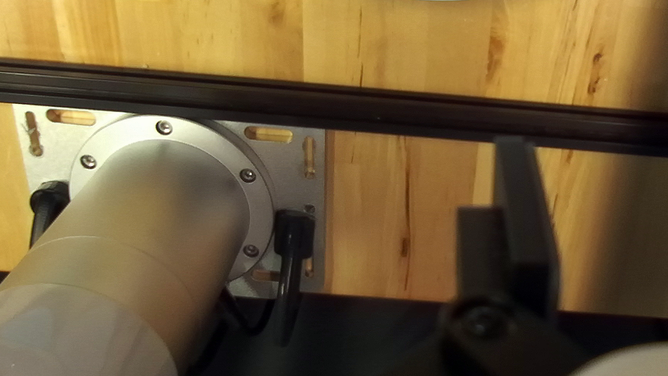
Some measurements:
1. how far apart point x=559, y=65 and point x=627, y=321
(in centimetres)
Estimated: 20.8 cm.
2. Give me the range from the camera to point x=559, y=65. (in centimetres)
Looks like 43.4 cm.
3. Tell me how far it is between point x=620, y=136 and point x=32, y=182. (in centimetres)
The distance is about 36.4 cm.
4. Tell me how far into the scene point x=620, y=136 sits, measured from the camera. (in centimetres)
About 43.7 cm from the camera.
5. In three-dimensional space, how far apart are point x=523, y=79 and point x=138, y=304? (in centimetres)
Around 23.9 cm, point to point.
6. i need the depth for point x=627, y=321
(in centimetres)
Point x=627, y=321 sits about 53.5 cm away.
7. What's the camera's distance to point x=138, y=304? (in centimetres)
It's 36.3 cm away.
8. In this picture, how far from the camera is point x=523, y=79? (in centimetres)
44.2 cm from the camera.
